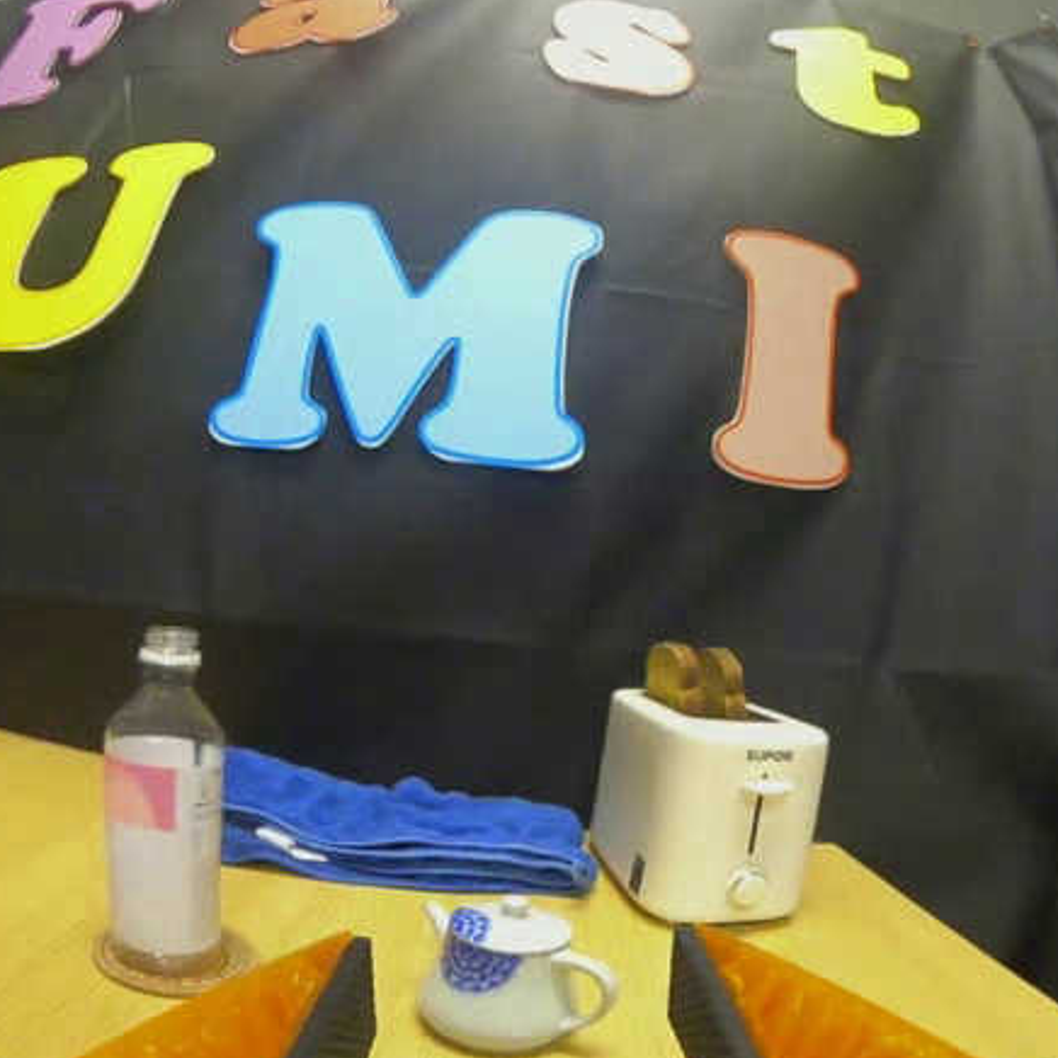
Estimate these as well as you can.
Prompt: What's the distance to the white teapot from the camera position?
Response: 0.320 m

